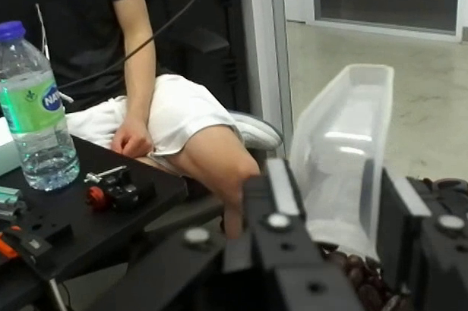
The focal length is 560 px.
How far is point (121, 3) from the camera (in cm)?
181.3
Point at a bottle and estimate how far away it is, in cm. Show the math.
Position in the image: (35, 107)
Edges: (3, 23), (60, 188)
Size in pixels = sqrt((60 - 3)^2 + (188 - 23)^2) = 175 px
Real size: about 21.1 cm
Distance from the camera = focal length * real size / size in pixels = 560 * 21.1 / 175 = 67.5 cm
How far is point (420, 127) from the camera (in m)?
2.786
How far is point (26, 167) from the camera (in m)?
0.705
